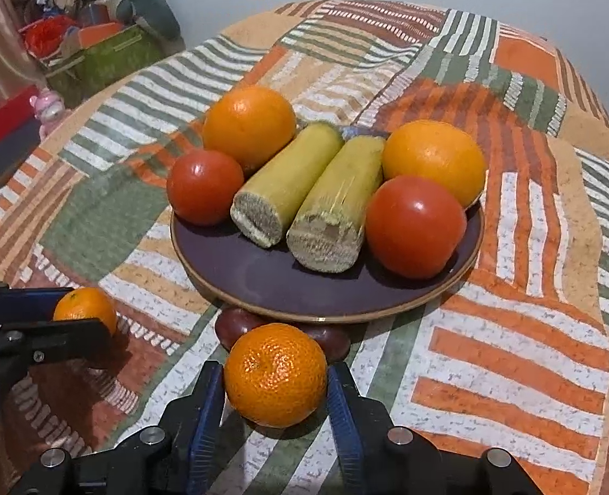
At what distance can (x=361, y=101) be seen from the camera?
306 mm

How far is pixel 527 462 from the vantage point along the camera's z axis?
0.324 feet

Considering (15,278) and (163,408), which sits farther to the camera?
(15,278)

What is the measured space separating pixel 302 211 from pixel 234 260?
47mm

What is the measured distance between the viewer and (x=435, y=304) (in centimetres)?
15.4

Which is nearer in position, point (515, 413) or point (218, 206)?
point (515, 413)

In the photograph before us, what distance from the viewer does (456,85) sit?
1.053 ft

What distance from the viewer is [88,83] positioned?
3.652 ft

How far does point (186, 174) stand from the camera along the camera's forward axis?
0.595ft

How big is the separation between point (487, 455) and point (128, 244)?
22.8 centimetres

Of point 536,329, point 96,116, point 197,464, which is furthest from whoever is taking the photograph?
point 96,116

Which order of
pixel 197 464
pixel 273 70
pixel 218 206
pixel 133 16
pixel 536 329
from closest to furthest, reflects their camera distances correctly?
pixel 197 464, pixel 536 329, pixel 218 206, pixel 273 70, pixel 133 16

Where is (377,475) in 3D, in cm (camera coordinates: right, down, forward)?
(1.8, 5.1, 6.3)

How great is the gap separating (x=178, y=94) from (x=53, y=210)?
211 millimetres

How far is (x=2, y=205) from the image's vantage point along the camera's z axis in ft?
0.868

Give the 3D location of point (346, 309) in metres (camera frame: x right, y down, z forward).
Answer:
(0.018, 0.026, 0.142)

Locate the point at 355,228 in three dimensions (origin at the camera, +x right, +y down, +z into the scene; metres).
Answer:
(0.024, -0.009, 0.156)

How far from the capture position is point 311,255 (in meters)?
0.167

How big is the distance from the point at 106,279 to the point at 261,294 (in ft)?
0.363

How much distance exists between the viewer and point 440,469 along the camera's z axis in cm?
6.0

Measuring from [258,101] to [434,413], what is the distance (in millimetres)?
198

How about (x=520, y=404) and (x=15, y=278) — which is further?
(x=15, y=278)

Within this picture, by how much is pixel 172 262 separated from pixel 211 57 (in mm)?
351
